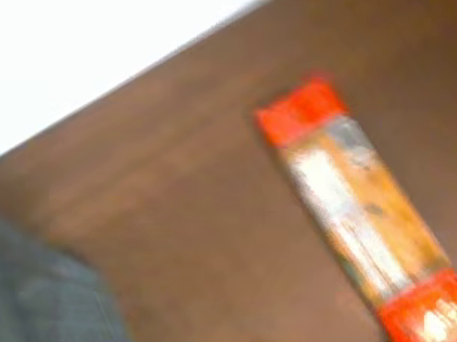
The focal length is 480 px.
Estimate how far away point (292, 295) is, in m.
0.487
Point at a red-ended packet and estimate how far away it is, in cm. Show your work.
Pixel: (396, 265)
Opposite edges: (334, 247), (410, 202)
Span in pixels = sqrt((410 - 334)**2 + (247 - 202)**2) = 88 px
Real span ~ 8.4 cm
Distance = focal length * real span / span in pixels = 480 * 8.4 / 88 = 45.8 cm
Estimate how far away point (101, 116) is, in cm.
59.2
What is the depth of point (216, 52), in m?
0.588
